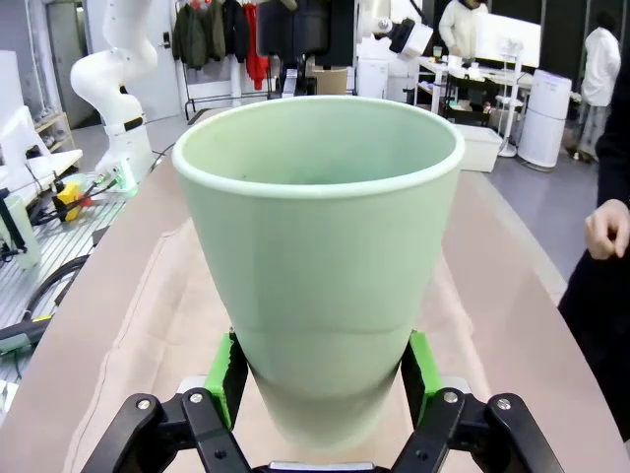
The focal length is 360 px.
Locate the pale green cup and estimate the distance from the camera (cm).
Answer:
[319, 256], 6.9 cm

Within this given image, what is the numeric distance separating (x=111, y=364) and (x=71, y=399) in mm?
58

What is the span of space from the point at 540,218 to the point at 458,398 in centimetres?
242.0

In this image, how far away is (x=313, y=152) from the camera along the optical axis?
0.392ft

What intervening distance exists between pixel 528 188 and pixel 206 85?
349.2cm

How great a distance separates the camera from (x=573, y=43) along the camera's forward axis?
117.46 inches

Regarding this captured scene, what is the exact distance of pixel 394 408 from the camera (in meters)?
0.256

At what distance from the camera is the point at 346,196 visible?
2.39 inches

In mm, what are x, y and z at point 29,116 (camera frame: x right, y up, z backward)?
(-1015, 446, -892)

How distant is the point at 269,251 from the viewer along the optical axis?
70 millimetres

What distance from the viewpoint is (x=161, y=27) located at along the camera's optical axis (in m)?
3.221

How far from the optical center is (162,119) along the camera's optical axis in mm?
3930

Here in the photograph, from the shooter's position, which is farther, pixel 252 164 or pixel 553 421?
pixel 553 421

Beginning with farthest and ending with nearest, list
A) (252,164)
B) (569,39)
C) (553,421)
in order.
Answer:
(569,39)
(553,421)
(252,164)

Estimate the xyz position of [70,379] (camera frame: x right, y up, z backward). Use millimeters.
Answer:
(-247, -134, -275)

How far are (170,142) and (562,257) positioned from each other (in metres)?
3.428

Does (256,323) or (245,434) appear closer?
(256,323)

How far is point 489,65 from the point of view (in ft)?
8.917
